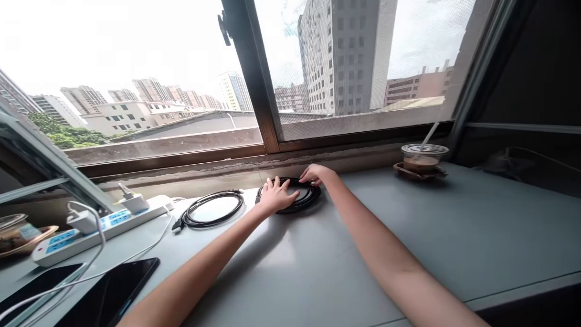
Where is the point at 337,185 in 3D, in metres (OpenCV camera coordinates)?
(0.093, 0.057, 0.293)

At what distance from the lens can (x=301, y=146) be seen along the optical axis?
53.9cm

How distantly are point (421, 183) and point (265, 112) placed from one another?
53.8 centimetres

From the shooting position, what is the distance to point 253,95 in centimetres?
41.9

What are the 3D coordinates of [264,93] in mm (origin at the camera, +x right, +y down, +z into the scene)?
(-73, -259, 423)

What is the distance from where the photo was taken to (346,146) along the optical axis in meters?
0.53

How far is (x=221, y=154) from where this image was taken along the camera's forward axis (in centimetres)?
61.7

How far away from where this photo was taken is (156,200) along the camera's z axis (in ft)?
1.49

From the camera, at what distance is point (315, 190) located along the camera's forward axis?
397mm

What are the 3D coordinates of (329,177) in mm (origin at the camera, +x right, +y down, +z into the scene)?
(83, 40, 314)

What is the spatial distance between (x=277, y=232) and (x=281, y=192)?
10.7 centimetres

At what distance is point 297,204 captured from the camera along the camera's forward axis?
0.35 m

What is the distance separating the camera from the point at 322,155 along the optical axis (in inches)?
20.79

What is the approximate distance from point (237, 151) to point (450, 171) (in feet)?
2.48

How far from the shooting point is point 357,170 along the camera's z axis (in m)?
0.55
